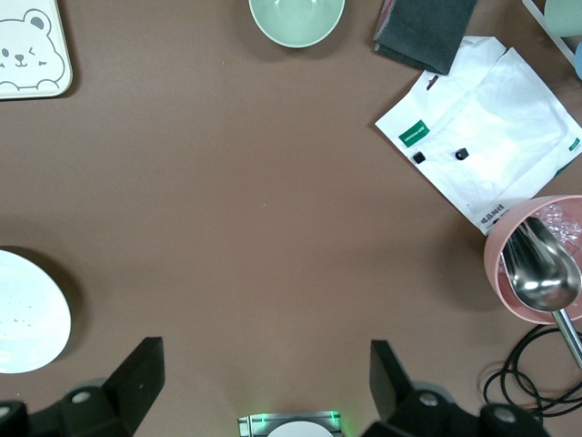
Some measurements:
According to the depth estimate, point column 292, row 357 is 0.64 metres from the camera.
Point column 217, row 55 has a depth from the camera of 0.50 metres.
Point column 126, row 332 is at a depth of 0.62 metres.
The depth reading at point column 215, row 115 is 0.52 metres.
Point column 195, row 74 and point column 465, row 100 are 0.39 metres apart.
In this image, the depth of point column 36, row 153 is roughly 0.53 metres.
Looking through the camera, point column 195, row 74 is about 0.50 metres away.
